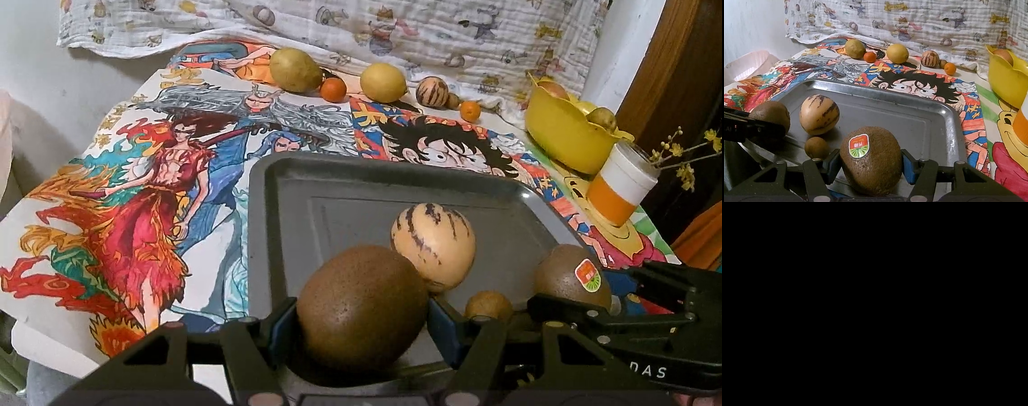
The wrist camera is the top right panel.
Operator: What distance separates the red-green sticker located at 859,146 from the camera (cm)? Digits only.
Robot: 12.1
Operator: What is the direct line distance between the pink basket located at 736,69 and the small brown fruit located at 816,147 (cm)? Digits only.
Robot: 122.6
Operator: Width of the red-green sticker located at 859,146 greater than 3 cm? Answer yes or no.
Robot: No
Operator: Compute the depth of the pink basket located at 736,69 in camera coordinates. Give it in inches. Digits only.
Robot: 34.9
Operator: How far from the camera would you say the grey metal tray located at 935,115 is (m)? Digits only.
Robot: 0.262
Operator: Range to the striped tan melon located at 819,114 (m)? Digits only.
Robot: 0.193
